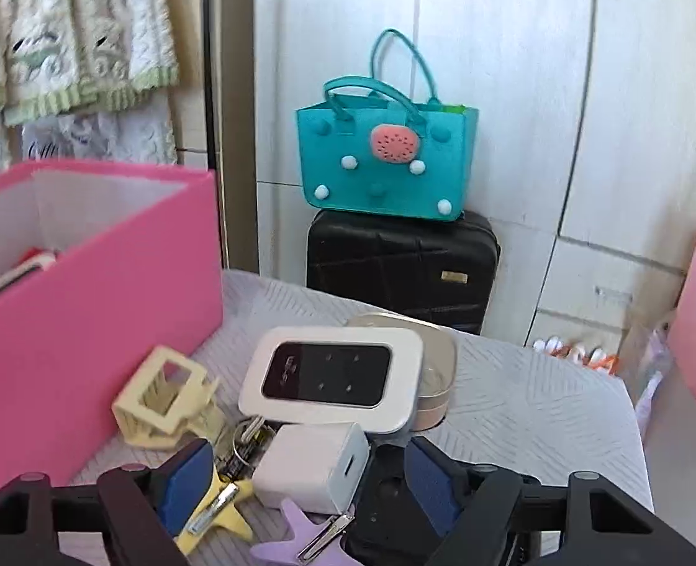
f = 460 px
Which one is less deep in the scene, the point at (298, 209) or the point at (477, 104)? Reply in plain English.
The point at (477, 104), it seems.

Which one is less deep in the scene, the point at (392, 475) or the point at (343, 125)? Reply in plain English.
The point at (392, 475), it seems.

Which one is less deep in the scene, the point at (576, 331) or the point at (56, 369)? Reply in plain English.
The point at (56, 369), it seems.

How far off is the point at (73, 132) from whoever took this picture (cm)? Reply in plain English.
Around 119.7 cm.

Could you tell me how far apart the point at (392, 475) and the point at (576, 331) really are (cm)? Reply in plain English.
approx 98.2 cm

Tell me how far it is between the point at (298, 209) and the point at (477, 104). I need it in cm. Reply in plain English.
My estimate is 48.1 cm.

